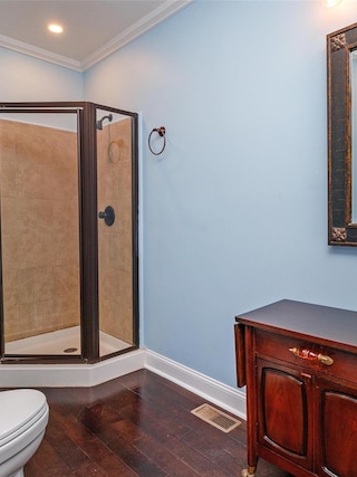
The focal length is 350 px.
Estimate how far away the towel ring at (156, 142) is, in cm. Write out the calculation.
Edge pixels: (156, 127), (156, 156)
Real size ≈ 21.3 cm
Apparent size = 156 − 127 = 29 px
Depth = focal length × real size ÷ apparent size = 350 × 21.3 ÷ 29 = 257.1 cm
